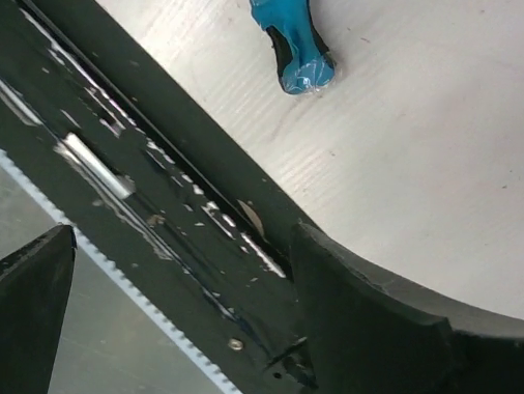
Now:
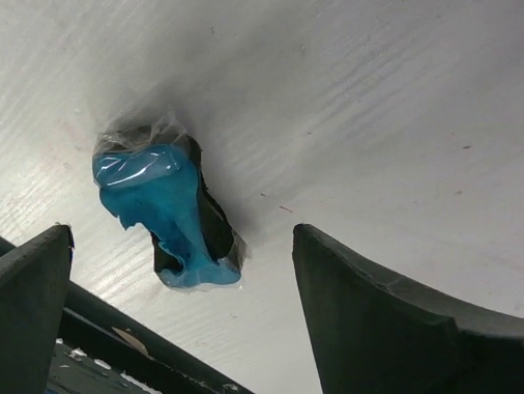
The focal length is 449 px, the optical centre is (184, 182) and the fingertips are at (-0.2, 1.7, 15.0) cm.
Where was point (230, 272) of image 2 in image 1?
[328, 67]
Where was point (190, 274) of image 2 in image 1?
[302, 69]
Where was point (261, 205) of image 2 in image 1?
[348, 38]
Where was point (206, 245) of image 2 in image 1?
[314, 40]
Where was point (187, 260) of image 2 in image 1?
[302, 52]
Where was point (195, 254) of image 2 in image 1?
[307, 48]
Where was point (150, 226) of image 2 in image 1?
[278, 29]
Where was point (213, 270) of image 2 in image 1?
[317, 66]
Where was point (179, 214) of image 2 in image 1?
[296, 18]
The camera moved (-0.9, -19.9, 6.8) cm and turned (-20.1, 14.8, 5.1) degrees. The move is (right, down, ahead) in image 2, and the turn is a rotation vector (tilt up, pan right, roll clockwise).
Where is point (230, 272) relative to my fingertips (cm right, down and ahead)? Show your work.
Same point in image 1: (328, 67)
Lens distortion: small
With the camera's turn undone = (328, 67) rotated by (20.1, -14.8, -5.1) degrees = (201, -125)
Parallax in y = -125 − 272 = -397 px
Pixels from centre = -125 − 182 = -307 px
Depth = (focal length × move down − pixels from centre × move ahead) ÷ parallax = (449 × (-19.9) − (-307) × 6.8) ÷ (-397) = (-8935.1 − (-2087.6)) ÷ (-397) = -6847.5 ÷ (-397) = 17.2 cm
Right of the camera = (x − centre x) × depth ÷ focal length = (230 − 184) × 17.2 ÷ 449 = 1.8 cm
Down from the camera = (y − centre y) × depth ÷ focal length = (272 − 182) × 17.2 ÷ 449 = 3.4 cm
From the fingertips = (right, down, depth) − fingertips = (1.8, 3.4, 17.2) − (-0.2, 1.7, 15.0) = (2.0, 1.7, 2.2) cm
Between the fingers? no
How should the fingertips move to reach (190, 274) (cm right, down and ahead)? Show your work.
Same point in image 1: (302, 69)
Lens distortion: small
With the camera's turn undone = (302, 69) rotated by (20.1, -14.8, -5.1) degrees = (173, -123)
Parallax in y = -123 − 274 = -397 px
Pixels from centre = -123 − 182 = -305 px
Depth = (focal length × move down − pixels from centre × move ahead) ÷ parallax = (449 × (-19.9) − (-305) × 6.8) ÷ (-397) = (-8935.1 − (-2074)) ÷ (-397) = -6861.1 ÷ (-397) = 17.3 cm
Right of the camera = (x − centre x) × depth ÷ focal length = (190 − 184) × 17.3 ÷ 449 = 0.2 cm
Down from the camera = (y − centre y) × depth ÷ focal length = (274 − 182) × 17.3 ÷ 449 = 3.5 cm
From the fingertips = (right, down, depth) − fingertips = (0.2, 3.5, 17.3) − (-0.2, 1.7, 15.0) = (0.4, 1.8, 2.3) cm
Between the fingers? no
